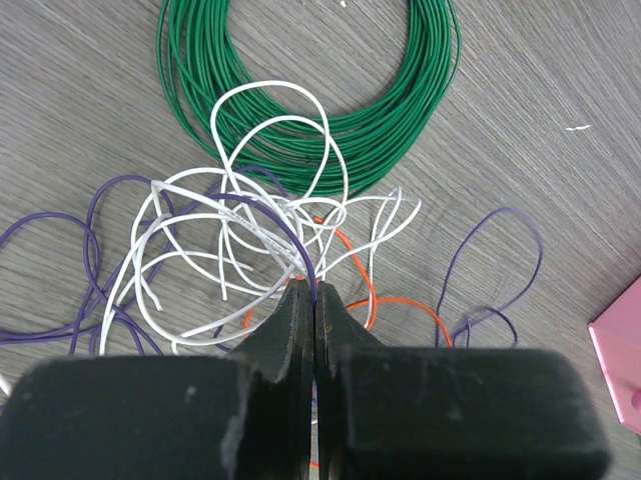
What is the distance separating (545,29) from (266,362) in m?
0.27

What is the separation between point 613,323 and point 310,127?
0.30 meters

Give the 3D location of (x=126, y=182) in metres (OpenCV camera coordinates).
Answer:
(-0.084, -0.026, 0.169)

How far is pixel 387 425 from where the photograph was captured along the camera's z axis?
0.100 ft

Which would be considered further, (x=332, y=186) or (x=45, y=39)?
(x=332, y=186)

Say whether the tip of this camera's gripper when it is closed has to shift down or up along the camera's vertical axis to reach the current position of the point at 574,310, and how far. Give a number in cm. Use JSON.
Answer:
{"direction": "down", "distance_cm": 3.7}

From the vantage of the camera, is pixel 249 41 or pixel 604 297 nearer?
pixel 249 41

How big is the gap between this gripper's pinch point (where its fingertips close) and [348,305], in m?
0.08

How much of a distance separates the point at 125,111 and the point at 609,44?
0.993ft

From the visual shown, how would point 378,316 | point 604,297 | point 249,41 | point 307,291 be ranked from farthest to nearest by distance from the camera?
point 604,297 > point 378,316 > point 249,41 > point 307,291

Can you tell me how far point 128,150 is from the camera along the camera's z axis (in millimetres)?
166

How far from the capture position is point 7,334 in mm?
165

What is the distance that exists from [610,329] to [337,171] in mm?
273

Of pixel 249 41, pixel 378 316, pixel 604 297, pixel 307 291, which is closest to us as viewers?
pixel 307 291

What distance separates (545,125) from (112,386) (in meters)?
0.29

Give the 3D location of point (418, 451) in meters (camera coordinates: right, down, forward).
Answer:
(0.007, 0.016, 0.029)

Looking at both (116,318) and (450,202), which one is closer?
(116,318)

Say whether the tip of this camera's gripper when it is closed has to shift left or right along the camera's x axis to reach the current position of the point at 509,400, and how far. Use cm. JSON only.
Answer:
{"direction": "right", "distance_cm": 1.9}

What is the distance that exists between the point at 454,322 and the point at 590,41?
205mm

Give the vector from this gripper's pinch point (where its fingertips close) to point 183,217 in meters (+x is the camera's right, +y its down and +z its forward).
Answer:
(-0.055, -0.029, 0.016)

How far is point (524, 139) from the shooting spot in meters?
0.25

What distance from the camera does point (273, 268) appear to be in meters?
0.20

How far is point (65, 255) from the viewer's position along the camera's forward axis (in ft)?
0.55

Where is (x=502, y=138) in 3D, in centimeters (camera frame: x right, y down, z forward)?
(11.3, -6.5, 24.4)

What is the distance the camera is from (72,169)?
160mm

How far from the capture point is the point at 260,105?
0.17 m

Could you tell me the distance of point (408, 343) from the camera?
25.4 centimetres
